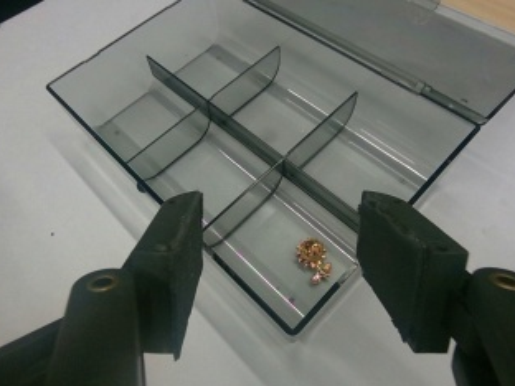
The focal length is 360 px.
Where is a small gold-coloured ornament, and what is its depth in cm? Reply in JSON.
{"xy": [312, 253], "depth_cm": 17.7}
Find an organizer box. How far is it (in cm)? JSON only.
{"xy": [104, 99], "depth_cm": 22.9}
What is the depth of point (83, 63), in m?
0.200
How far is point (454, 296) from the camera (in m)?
0.070
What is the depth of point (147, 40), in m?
0.225
